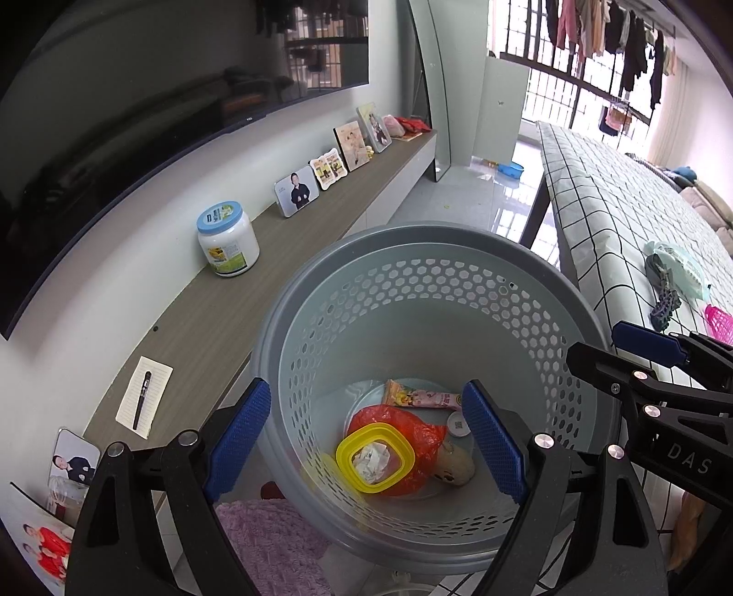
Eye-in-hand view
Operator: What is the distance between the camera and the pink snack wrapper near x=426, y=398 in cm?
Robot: 37.7
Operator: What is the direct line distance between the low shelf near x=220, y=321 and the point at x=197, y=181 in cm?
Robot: 36.4
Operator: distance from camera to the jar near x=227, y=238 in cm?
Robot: 58.2
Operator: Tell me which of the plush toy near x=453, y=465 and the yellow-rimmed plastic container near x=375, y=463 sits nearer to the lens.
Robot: yellow-rimmed plastic container
